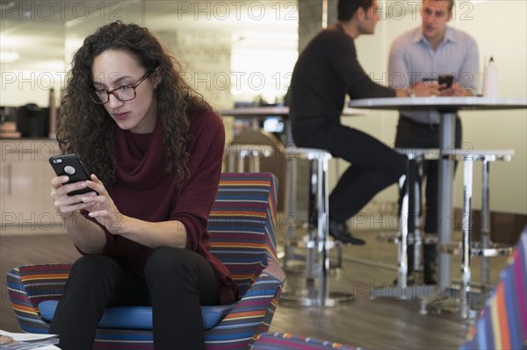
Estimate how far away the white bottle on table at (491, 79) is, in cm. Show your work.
Opposite edges: (492, 56), (489, 97)
Real size ~ 20.5 cm
Size in the image = sqrt((492 - 489)**2 + (97 - 56)**2) = 41 px
Focal length ~ 900 px
Distance = focal length * real size / size in the image = 900 * 20.5 / 41 = 450.0 cm
